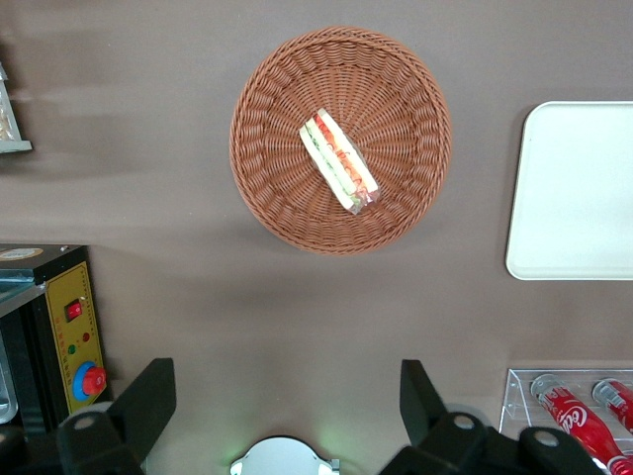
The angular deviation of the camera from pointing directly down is 15°.
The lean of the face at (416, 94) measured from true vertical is 26°.
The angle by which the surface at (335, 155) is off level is 41°.
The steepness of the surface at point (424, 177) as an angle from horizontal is 62°.
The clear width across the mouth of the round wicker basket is 10.8 inches.
